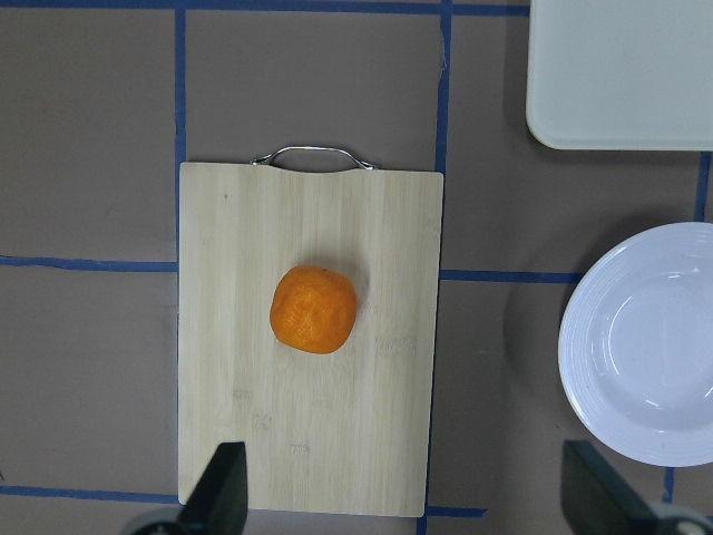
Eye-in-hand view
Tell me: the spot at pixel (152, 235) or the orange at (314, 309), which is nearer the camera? The orange at (314, 309) is nearer the lens.
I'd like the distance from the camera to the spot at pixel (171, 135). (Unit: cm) About 48.0 cm.
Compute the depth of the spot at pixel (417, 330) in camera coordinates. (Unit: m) That's 0.485 m.
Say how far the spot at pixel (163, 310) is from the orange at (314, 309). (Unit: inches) About 6.9 in.
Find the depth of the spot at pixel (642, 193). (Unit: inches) I'd say 18.7 in.
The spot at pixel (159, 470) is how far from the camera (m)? Its depth is about 0.518 m.
